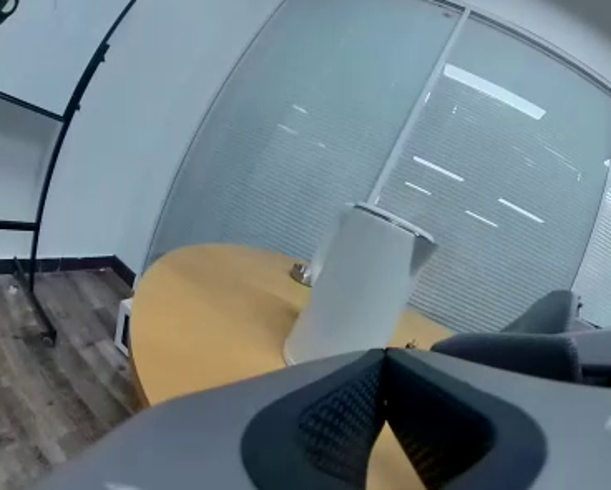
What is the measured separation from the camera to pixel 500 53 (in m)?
0.871

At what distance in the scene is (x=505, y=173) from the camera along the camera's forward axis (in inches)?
35.29

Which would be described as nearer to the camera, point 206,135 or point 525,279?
point 525,279

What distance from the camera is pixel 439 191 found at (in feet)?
3.315

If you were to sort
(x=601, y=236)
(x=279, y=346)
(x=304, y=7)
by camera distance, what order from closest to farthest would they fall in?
1. (x=279, y=346)
2. (x=601, y=236)
3. (x=304, y=7)

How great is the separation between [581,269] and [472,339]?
1.389 m

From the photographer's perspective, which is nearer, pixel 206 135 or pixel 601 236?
pixel 601 236

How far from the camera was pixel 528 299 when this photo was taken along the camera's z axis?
86.2cm

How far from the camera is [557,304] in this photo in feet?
0.437

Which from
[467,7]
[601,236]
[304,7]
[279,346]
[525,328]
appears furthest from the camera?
[304,7]

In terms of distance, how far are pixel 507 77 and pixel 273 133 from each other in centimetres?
131.3

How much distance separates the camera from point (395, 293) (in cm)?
31.9

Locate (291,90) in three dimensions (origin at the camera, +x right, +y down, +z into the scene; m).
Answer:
(-0.118, -0.830, 1.264)

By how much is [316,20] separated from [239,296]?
1621 millimetres

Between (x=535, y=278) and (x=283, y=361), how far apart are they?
1200 mm

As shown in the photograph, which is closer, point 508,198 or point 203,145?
point 508,198

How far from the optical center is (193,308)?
0.416m

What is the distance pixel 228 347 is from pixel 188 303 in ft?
0.376

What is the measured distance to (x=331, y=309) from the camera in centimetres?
34.0

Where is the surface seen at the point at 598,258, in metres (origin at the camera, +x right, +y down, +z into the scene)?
(1.457, 0.101, 0.710)

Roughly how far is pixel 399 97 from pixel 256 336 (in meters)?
1.222

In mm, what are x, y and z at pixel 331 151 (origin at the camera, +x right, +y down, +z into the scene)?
(110, -453, 1182)

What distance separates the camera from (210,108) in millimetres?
1440
